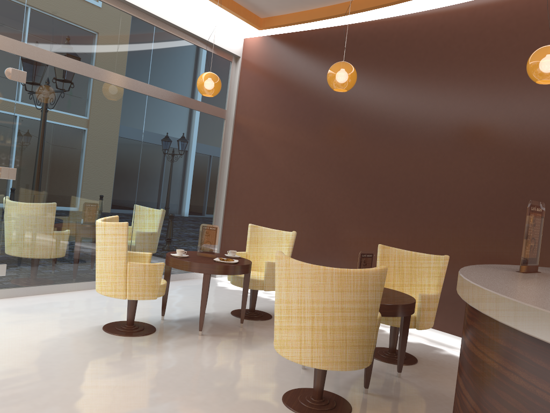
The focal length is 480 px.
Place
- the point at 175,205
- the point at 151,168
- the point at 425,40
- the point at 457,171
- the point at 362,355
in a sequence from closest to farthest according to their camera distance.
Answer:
the point at 362,355
the point at 457,171
the point at 425,40
the point at 151,168
the point at 175,205

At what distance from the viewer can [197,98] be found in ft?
22.8

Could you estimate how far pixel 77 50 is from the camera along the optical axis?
535 cm

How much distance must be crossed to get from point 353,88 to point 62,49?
3.54 metres

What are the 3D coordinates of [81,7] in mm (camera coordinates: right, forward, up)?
(-2164, 5337, 2230)

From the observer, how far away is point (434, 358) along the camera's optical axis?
460cm

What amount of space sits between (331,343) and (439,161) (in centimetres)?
329

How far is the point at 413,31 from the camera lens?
19.0ft

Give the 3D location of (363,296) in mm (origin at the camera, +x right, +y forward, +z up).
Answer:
(540, 2892, -543)

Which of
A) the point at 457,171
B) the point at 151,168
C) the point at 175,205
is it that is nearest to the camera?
the point at 457,171

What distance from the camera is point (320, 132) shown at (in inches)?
260

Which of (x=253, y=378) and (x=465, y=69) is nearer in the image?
(x=253, y=378)

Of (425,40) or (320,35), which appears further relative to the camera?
(320,35)

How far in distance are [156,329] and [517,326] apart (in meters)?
3.55

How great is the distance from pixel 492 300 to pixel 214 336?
10.3ft

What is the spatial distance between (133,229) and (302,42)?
3.54 metres

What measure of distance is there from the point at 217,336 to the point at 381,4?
4.35 metres

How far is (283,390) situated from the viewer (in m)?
3.42

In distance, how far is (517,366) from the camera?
5.59 feet

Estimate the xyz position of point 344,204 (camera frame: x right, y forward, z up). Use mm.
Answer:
(919, 6296, 25)

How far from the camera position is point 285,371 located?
3795 mm

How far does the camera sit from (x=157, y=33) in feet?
20.4

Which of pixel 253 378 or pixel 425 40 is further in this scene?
pixel 425 40
